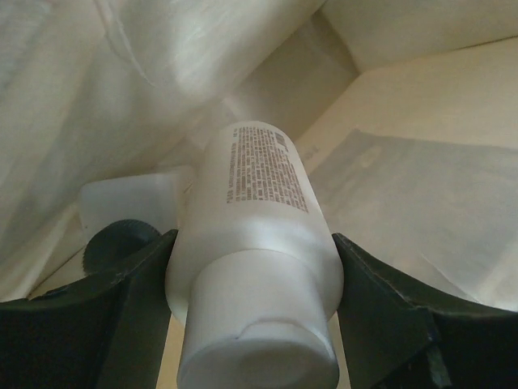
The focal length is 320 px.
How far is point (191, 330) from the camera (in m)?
0.087
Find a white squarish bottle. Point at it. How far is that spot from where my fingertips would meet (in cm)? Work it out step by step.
Where the fingertips would meet: at (253, 238), depth ≈ 14.9 cm
White squarish bottle: at (256, 271), depth ≈ 9.5 cm
Ahead = object depth − fingertip depth = 9.5 − 14.9 = -5.4 cm
Right of the fingertips ≈ 0.2 cm
Down from the fingertips ≈ 0.3 cm
Straight-line distance = √(ahead² + right² + down²) = √((-5.4)² + 0.2² + 0.3²) = 5.4 cm
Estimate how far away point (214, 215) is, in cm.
11.4
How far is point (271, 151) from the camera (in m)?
0.165
